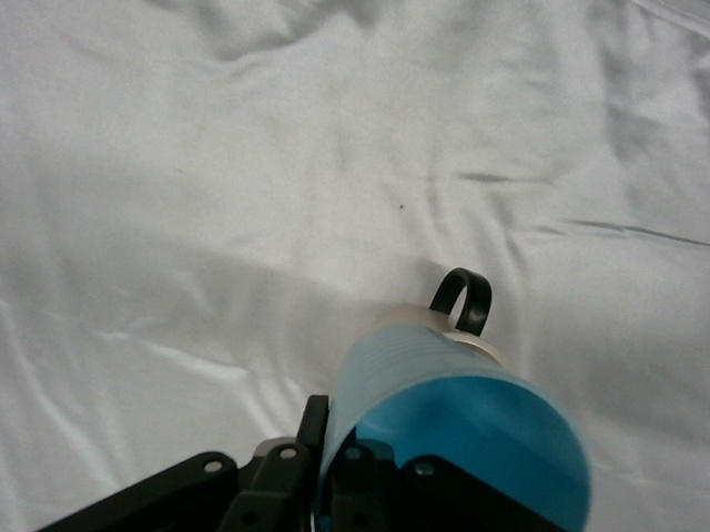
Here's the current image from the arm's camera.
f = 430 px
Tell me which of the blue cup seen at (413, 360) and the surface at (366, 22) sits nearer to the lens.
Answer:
the blue cup seen at (413, 360)
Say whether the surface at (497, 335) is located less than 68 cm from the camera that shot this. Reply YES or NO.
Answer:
YES
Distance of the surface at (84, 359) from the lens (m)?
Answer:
0.308 m
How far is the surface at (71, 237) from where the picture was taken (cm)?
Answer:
29.4 cm
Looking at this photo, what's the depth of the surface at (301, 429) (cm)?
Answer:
13.6 cm
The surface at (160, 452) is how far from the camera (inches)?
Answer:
12.8 in
